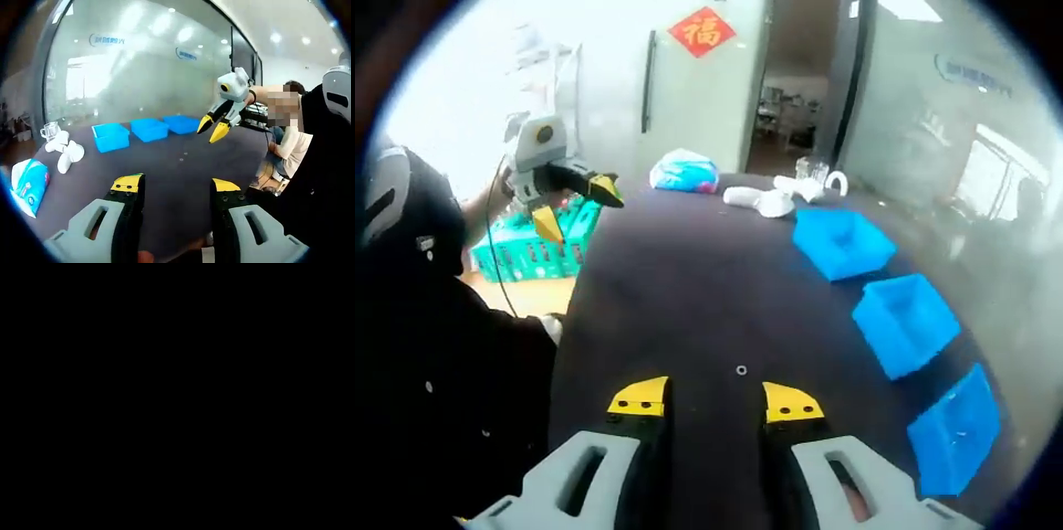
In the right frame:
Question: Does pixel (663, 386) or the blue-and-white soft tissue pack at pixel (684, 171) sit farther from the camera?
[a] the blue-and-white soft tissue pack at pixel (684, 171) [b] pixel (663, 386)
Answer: [a]

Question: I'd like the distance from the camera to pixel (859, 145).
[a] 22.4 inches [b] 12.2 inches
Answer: [a]

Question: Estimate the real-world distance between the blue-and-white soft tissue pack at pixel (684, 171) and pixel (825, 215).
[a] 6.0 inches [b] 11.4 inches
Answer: [b]

